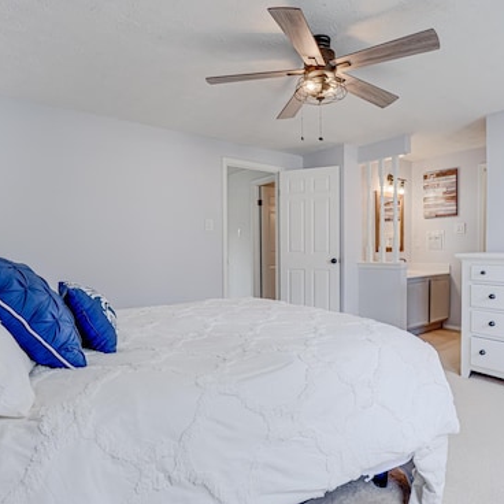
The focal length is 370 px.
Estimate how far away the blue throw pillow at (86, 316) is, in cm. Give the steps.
Edge pixels: (78, 284), (109, 353)
Physical size ≈ 28.6 cm
Size in pixels = √((109 - 78)² + (353 - 284)²) = 76 px
Depth = focal length · physical size / size in pixels = 370 · 28.6 / 76 = 139.2 cm
